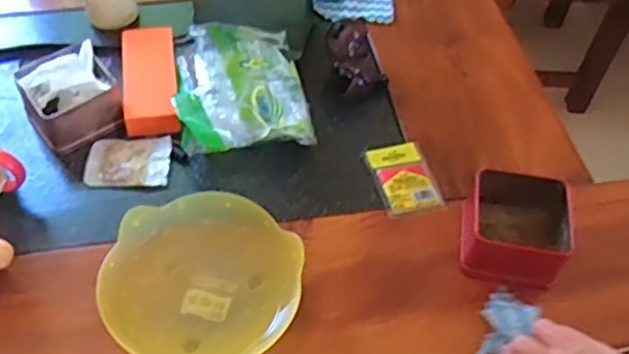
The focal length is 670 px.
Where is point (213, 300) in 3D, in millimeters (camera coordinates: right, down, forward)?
(-100, 121, 654)

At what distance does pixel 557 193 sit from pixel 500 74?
0.23 m

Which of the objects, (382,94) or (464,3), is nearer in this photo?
(382,94)

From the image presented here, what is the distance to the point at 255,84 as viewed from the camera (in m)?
0.79

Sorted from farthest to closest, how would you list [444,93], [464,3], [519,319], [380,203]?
1. [464,3]
2. [444,93]
3. [380,203]
4. [519,319]

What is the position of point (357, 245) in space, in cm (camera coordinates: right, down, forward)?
(4.5, 7.3, 72.5)

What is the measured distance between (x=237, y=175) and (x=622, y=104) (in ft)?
4.43

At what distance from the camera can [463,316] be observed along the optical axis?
69.9 centimetres

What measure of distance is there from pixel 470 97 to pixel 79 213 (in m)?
0.49

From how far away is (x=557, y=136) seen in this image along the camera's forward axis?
0.82 metres

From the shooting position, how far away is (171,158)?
0.78m

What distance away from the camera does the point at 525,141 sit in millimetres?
818

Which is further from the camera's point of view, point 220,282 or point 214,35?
point 214,35

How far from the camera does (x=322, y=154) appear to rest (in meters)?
0.81

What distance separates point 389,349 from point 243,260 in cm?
16.8

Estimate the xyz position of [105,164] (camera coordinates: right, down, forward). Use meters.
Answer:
(-0.245, -0.014, 0.778)

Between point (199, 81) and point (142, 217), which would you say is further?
point (199, 81)

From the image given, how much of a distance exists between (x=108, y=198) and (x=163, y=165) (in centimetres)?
7.3

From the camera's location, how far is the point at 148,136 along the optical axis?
2.646 ft

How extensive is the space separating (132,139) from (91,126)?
0.166 feet

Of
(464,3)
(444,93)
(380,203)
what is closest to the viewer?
(380,203)

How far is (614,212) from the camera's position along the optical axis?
766 millimetres

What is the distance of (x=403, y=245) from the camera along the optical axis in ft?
2.38
